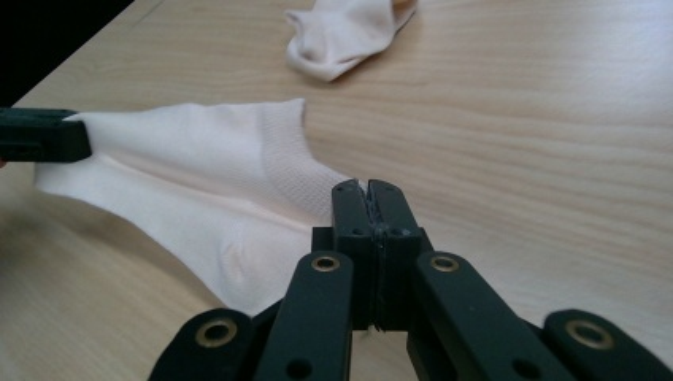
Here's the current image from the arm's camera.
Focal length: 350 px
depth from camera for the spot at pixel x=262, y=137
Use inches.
5.1 inches
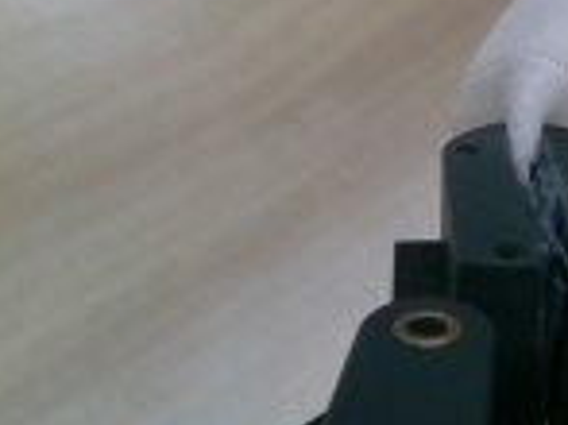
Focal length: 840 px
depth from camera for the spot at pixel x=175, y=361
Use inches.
6.1 inches
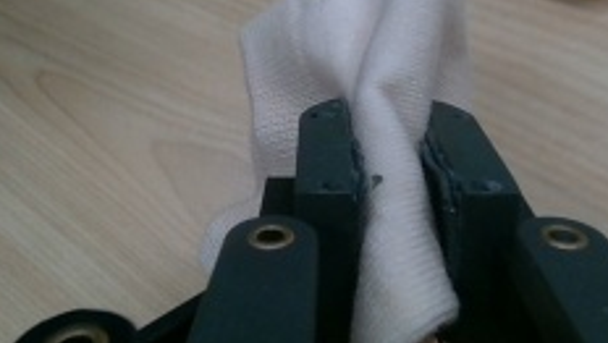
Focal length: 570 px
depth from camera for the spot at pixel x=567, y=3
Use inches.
7.3 inches
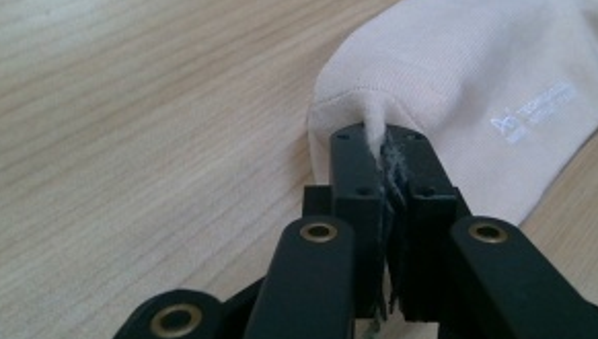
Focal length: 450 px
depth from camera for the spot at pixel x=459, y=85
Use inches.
4.5 inches
